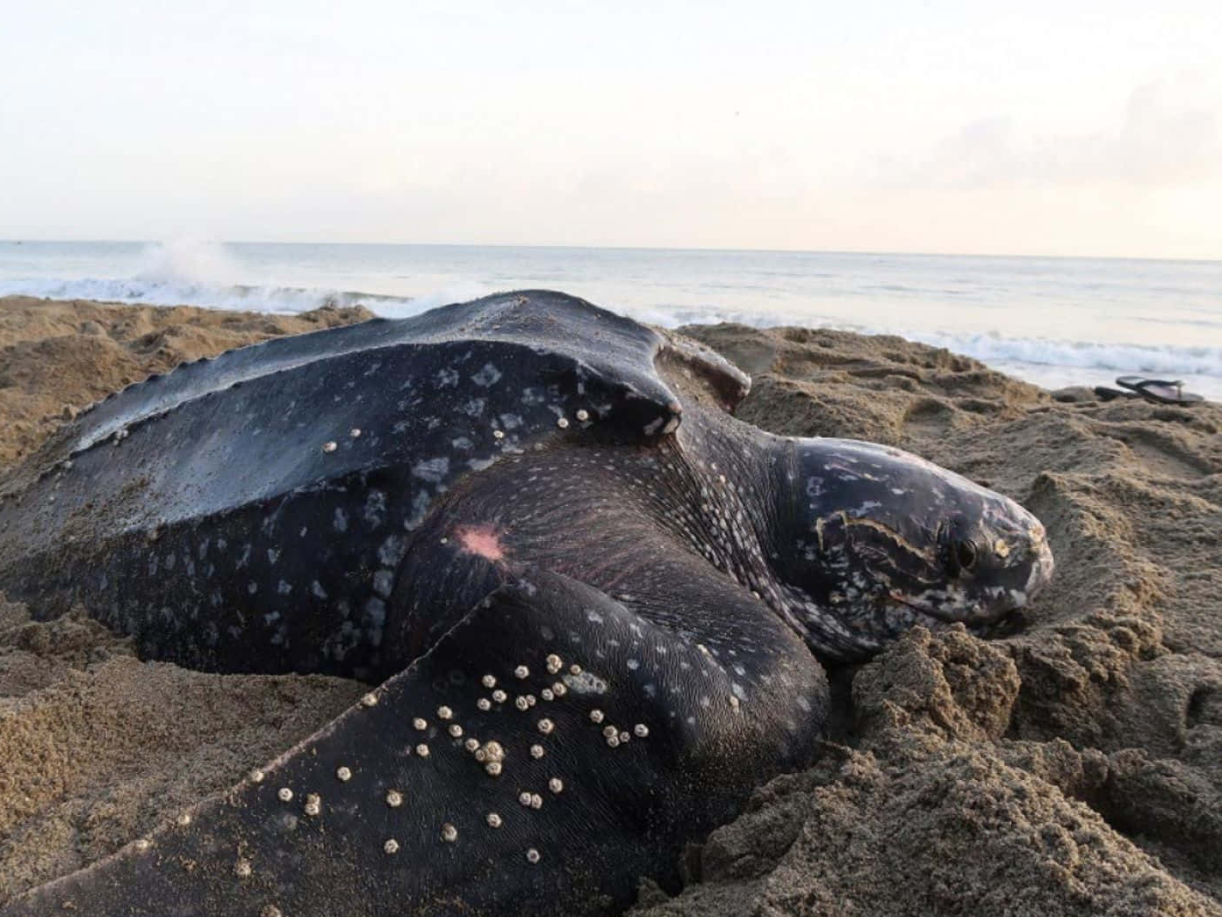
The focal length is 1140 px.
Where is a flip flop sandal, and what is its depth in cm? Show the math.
Position in the image: (1160, 391)
Edges: (1117, 379), (1201, 399)
Apparent size = sqrt((1201 - 1117)^2 + (399 - 379)^2) = 86 px
True size: about 22.0 cm
Distance = focal length * true size / apparent size = 1140 * 22.0 / 86 = 291.6 cm
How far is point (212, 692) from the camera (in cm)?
114.7
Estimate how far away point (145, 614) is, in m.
1.250
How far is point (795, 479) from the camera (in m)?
1.412
